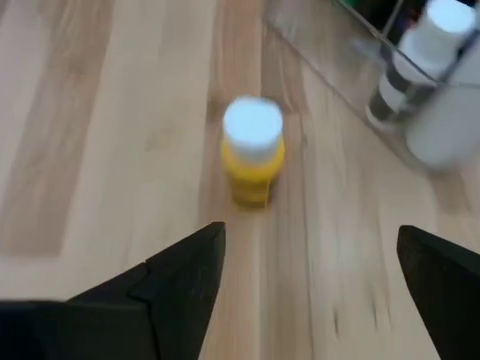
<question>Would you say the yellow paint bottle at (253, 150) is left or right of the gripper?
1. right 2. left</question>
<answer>2</answer>
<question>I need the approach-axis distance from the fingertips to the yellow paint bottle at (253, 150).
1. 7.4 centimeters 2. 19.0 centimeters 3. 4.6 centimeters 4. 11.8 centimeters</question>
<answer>3</answer>
